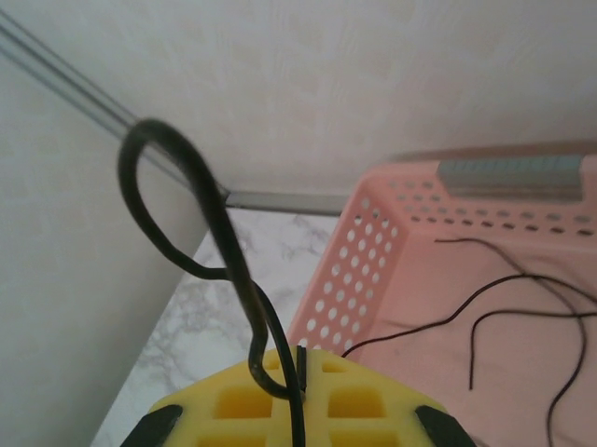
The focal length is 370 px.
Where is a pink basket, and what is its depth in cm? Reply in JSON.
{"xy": [382, 264], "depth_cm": 31.2}
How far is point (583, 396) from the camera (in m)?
0.205
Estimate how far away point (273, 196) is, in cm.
51.1
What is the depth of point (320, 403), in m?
0.065
